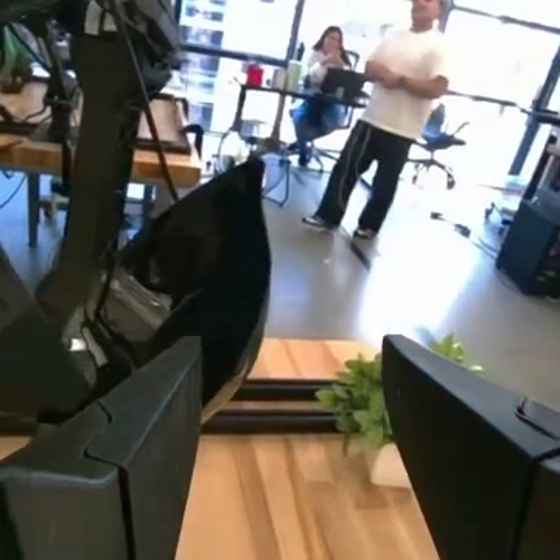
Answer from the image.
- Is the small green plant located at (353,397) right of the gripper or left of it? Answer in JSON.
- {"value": "right"}
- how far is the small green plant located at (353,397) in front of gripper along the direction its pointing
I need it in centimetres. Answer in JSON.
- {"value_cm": 33.8}
